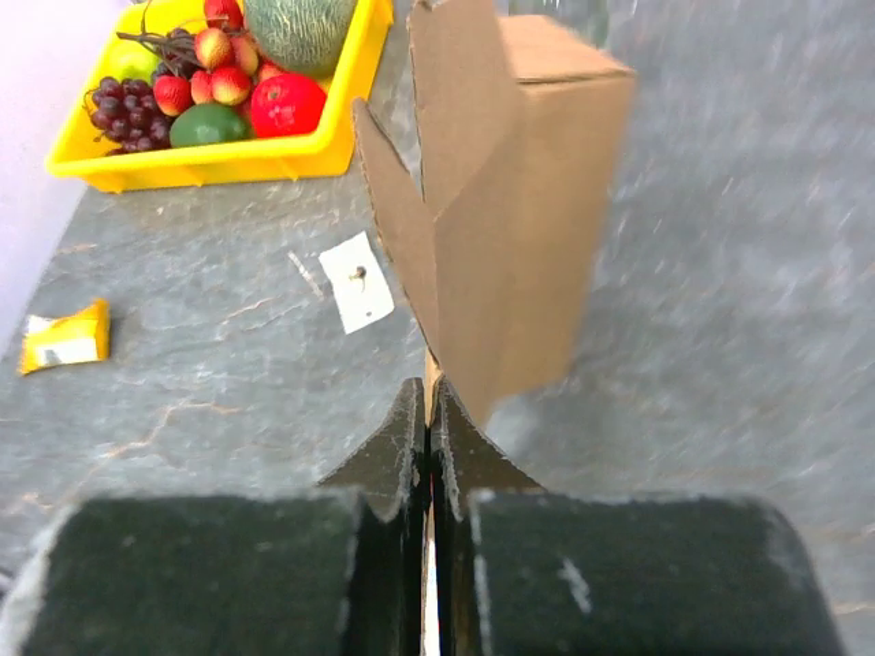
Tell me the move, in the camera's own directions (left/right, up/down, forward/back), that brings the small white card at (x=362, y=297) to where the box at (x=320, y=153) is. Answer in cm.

4.2 centimetres left / 13.0 centimetres up / 2.9 centimetres forward

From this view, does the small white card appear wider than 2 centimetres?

yes

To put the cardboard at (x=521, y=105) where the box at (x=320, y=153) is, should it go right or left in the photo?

left

